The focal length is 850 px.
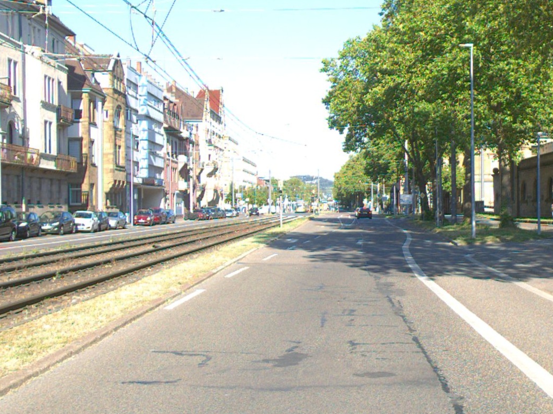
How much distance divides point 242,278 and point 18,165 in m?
44.9

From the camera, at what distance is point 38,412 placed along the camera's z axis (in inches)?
259

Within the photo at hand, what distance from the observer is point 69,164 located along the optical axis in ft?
234

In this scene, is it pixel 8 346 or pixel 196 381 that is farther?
pixel 8 346

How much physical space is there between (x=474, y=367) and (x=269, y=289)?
8.20 metres

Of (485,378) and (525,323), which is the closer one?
(485,378)

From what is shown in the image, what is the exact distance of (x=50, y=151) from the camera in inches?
2635

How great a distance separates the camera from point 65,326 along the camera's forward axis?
11.0 meters

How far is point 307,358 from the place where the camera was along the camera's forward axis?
28.6 feet

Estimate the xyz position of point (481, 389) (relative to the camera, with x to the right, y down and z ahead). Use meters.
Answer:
(1.73, 1.48, 7.08)

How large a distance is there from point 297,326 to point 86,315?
117 inches

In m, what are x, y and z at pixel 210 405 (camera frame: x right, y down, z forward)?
(-0.51, 1.50, 6.82)

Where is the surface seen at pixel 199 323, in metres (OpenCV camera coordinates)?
(-1.00, 1.46, 11.39)

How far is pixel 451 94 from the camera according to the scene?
47.1 m

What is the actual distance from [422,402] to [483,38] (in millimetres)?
35208

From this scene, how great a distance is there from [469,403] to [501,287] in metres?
10.7

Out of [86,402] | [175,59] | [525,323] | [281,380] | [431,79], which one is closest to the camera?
[86,402]

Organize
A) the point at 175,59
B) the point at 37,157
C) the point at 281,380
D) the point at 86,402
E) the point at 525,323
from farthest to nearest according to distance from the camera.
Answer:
1. the point at 37,157
2. the point at 175,59
3. the point at 525,323
4. the point at 281,380
5. the point at 86,402

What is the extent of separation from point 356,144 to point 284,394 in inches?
2804

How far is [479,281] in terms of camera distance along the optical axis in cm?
1826

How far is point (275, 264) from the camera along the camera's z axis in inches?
914

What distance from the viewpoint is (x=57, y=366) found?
8.32 meters

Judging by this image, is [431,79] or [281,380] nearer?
[281,380]
